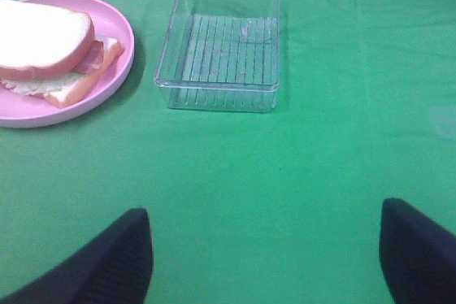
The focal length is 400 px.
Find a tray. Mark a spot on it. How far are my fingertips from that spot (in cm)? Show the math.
Where the fingertips would meet: at (260, 230), depth: about 12.0 cm
Tray: at (220, 43), depth: about 52.9 cm
Forward = object depth - fingertip depth = 52.9 - 12.0 = 40.9 cm
Right of the fingertips: about -5.2 cm
Down from the fingertips: about -13.8 cm
Total distance = sqrt(forward^2 + right^2 + down^2) = sqrt(40.9^2 + (-5.2)^2 + (-13.8)^2) = 43.5 cm
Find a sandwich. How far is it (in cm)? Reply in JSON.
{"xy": [49, 46], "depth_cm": 43.9}
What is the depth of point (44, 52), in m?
0.432
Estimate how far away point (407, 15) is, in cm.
58.1
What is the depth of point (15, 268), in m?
0.343
